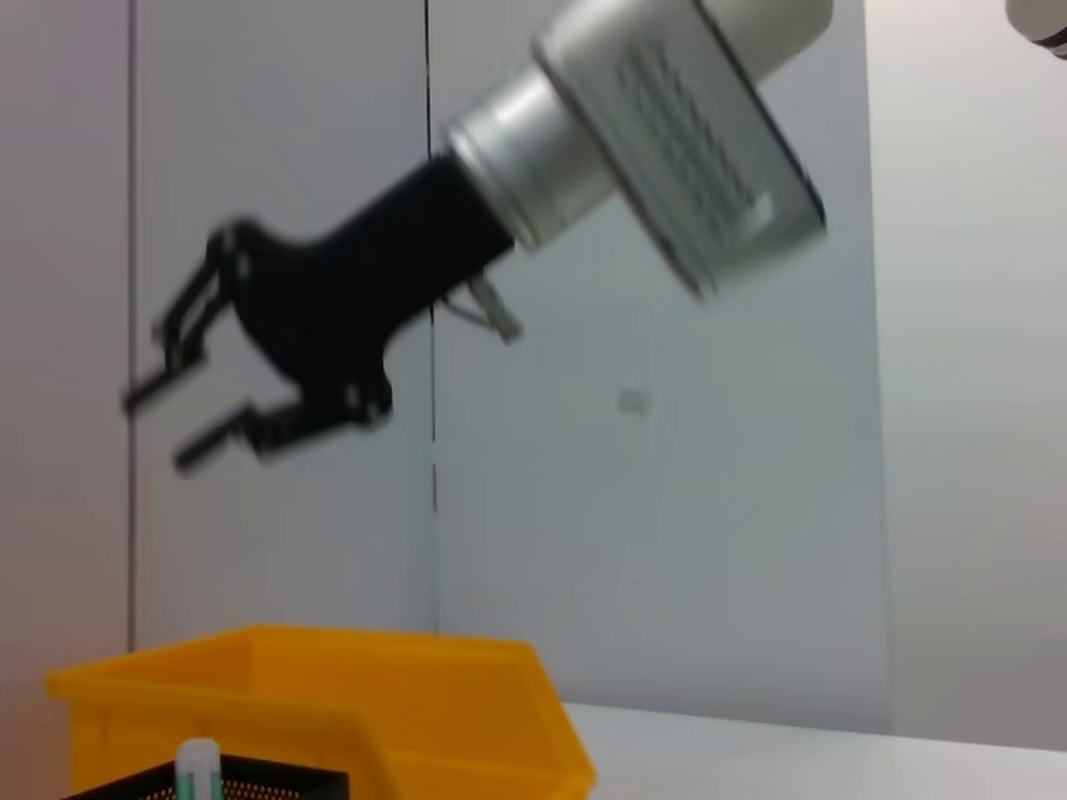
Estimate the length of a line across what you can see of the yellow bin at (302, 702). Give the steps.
Physical size ≈ 23.2 cm
Opposite edges: (68, 705), (571, 720)
Size in the image = sqrt((571 - 68)^2 + (720 - 705)^2) = 503 px
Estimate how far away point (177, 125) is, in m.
0.639
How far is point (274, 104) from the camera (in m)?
0.739
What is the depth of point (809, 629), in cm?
81.6
